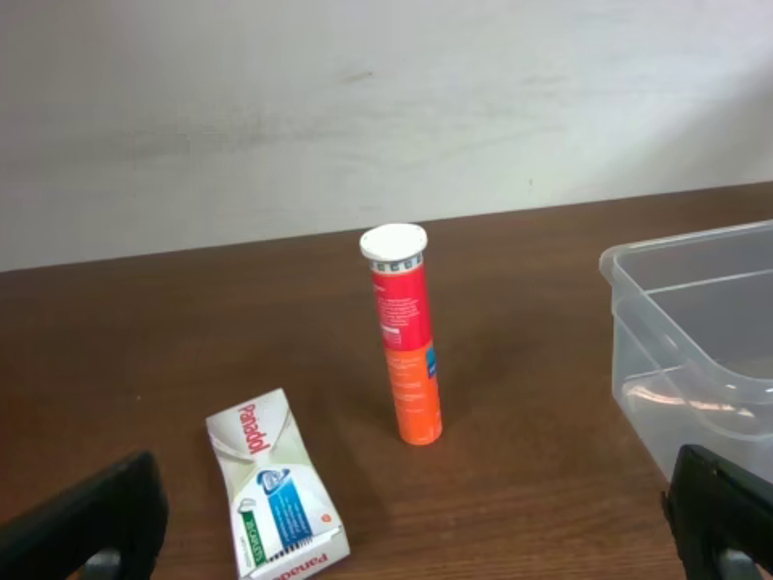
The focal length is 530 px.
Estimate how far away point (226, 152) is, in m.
0.590
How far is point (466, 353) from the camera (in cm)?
40.3
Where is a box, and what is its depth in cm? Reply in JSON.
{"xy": [285, 522], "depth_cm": 24.9}
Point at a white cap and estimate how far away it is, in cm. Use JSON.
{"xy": [393, 242], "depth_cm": 26.7}
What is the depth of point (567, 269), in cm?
49.6
